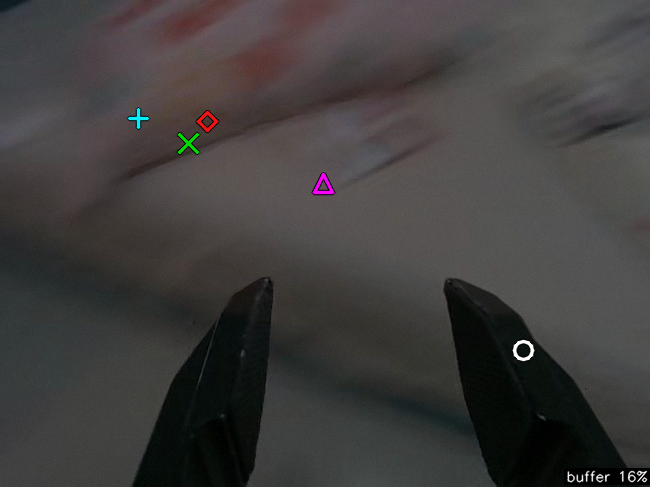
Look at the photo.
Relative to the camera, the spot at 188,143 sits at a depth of 55 cm.
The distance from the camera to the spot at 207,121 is 54 cm.
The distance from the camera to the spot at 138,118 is 50 cm.
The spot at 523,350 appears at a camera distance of 8 cm.
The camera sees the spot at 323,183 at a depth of 56 cm.
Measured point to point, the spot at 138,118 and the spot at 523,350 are 53 cm apart.
